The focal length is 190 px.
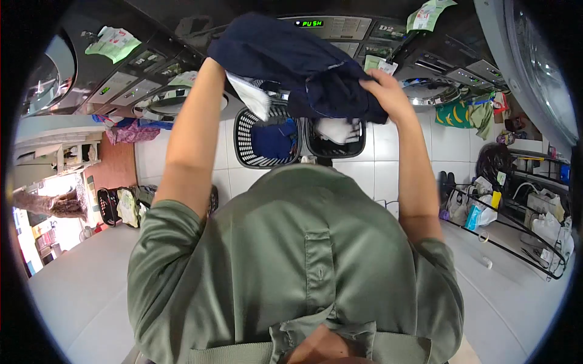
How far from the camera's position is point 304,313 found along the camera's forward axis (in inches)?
5.56

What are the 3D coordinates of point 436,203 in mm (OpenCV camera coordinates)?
(252, 28, 275)

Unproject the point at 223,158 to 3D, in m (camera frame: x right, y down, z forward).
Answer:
(-0.612, -0.240, 1.415)

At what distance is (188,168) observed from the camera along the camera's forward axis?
0.235 m

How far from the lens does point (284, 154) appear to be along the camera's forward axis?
125.1cm

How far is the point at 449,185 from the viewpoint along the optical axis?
50.56 inches

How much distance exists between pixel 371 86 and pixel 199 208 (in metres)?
0.339

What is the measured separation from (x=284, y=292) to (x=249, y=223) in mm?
80

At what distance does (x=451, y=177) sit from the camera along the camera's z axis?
1321 mm

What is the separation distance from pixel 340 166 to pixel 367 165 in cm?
22.2

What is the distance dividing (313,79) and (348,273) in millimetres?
289

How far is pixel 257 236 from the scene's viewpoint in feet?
0.603

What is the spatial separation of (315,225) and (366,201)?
0.275 ft

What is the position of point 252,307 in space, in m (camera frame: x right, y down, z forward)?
(-0.042, 0.107, 0.139)

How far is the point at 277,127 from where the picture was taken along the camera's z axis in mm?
1162

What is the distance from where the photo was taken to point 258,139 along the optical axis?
1195 mm

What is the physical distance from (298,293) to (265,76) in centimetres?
31.4

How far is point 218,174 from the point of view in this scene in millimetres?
1428
